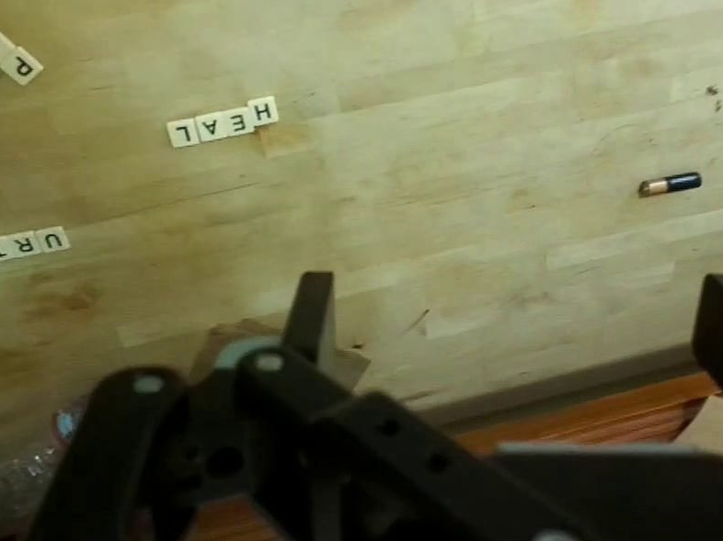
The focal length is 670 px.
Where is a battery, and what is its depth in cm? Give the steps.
Pixel: (671, 185)
Endpoints: (637, 191), (702, 178)
Size in pixels = √((702 - 637)² + (191 - 178)²) = 66 px
True size ≈ 5.6 cm
Depth = focal length × true size / size in pixels = 670 × 5.6 / 66 = 56.8 cm
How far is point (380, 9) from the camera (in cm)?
45.5
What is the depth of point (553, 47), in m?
0.49
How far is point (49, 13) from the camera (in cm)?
41.5
